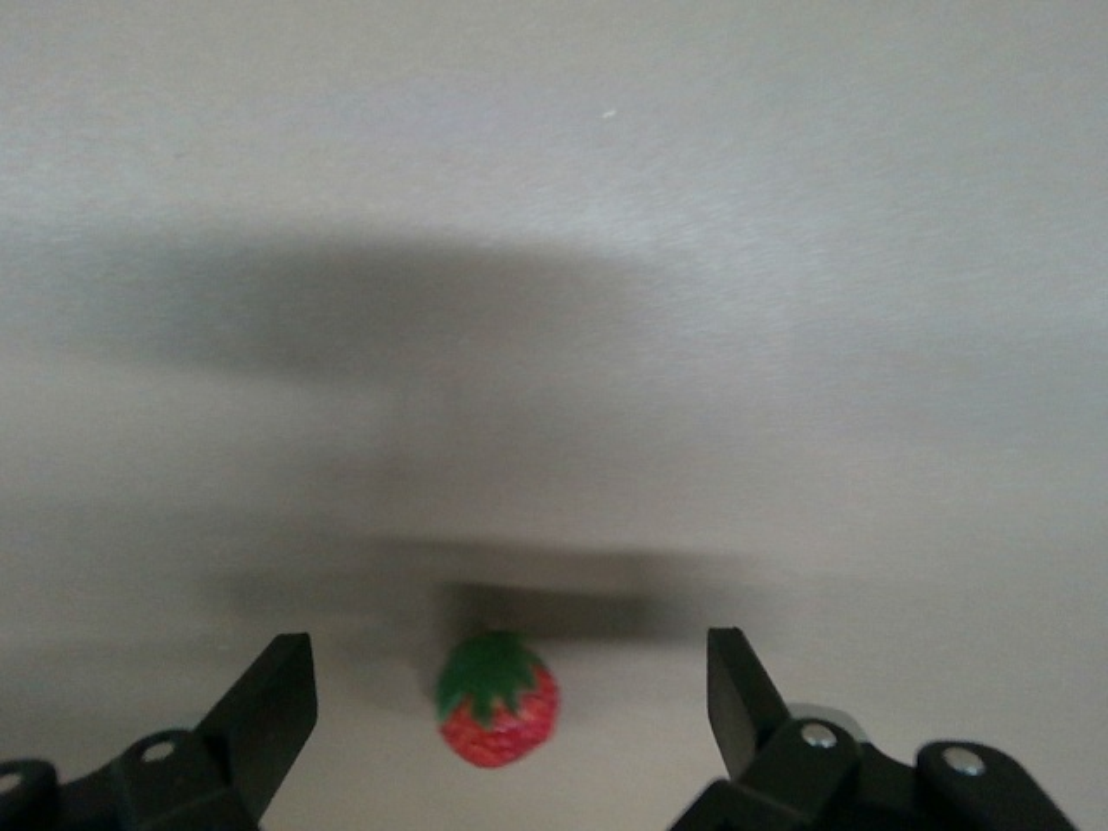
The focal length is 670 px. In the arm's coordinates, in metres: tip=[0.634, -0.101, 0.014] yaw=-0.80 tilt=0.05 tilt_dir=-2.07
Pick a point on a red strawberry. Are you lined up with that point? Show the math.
Red strawberry: pixel (497, 693)
Going straight down, the gripper lands at: (516, 630)
Gap right in the picture ≈ -0.005 m
Gap up in the picture ≈ -0.011 m
Picture right, in the arm's axes = (cos(yaw), sin(yaw)) = (cos(-0.80), sin(-0.80)) = (0.697, -0.717)
Picture up, in the arm's axes = (-sin(yaw), cos(yaw)) = (0.717, 0.697)
Move = gap right · picture right + gap up · picture up = -0.005 · (0.697, -0.717) + (-0.011) · (0.717, 0.697) = (-0.011, -0.004) m
Goal = tip + move = (0.634, -0.101) + (-0.011, -0.004) = (0.623, -0.105) m
Length of the move = √((-0.011)² + (-0.004)²) = 0.012 m
Lined up (within 0.02 m)? 0.012 < 0.02, so yes
